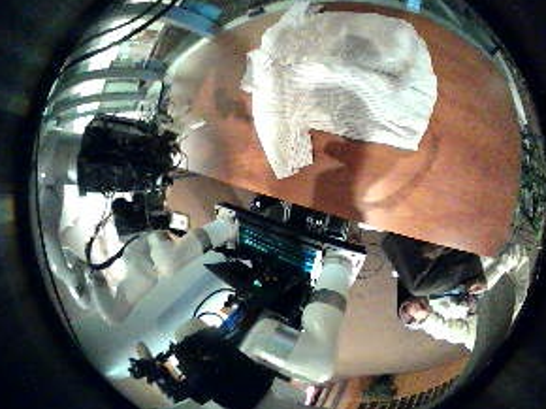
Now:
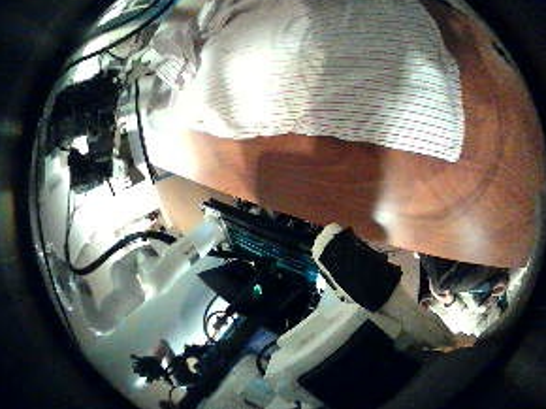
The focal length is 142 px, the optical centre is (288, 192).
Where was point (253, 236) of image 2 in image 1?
[262, 232]
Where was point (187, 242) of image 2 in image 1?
[203, 232]
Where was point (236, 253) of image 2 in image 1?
[239, 251]
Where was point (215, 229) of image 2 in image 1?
[227, 226]
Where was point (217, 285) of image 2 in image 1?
[222, 275]
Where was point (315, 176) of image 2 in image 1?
[324, 181]
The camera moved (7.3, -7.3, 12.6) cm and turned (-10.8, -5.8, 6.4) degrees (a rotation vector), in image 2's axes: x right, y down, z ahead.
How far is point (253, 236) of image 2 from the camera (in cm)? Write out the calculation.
In image 1: (262, 232)
Lens distortion: small
With the camera's turn undone = (262, 232) rotated by (10.8, 5.8, -6.4) degrees = (280, 206)
Disparity in y = 206 - 236 = -30 px
Pixels from centre = 206 - 192 = 14 px
Depth = (focal length * move down - pixels from centre * move ahead) / disparity = (142 * (-7.3) - 14 * 12.6) / (-30) = (-1036.6 - 176.4) / (-30) = -1213 / (-30) = 40.4 cm
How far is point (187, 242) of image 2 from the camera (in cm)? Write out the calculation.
In image 1: (203, 232)
Lens distortion: too large to triangulate
Estimated depth: about 36.9 cm
